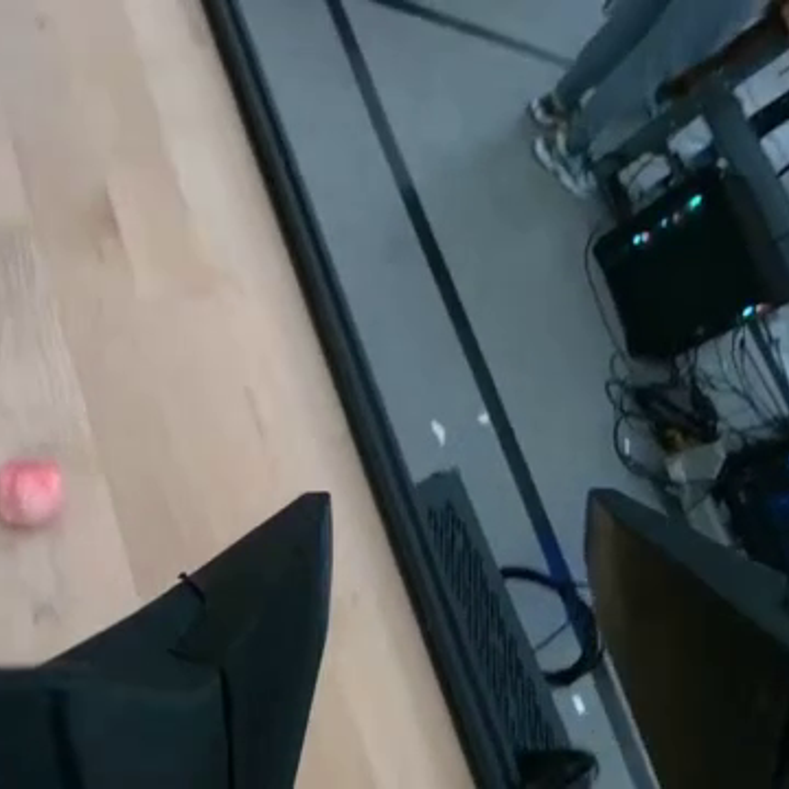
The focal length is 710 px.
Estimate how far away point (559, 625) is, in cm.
165.9
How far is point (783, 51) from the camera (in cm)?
216.9
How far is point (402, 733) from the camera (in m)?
0.40
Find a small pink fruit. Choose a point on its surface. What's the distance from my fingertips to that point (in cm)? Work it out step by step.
Where the fingertips would meet: pixel (454, 519), depth ~ 10.9 cm
Small pink fruit: pixel (27, 492), depth ~ 31.0 cm
Forward = object depth - fingertip depth = 31.0 - 10.9 = 20.1 cm
Right of the fingertips ~ -16.8 cm
Down from the fingertips ~ 2.2 cm
Total distance = sqrt(forward**2 + right**2 + down**2) = sqrt(20.1**2 + (-16.8)**2 + 2.2**2) = 26.3 cm
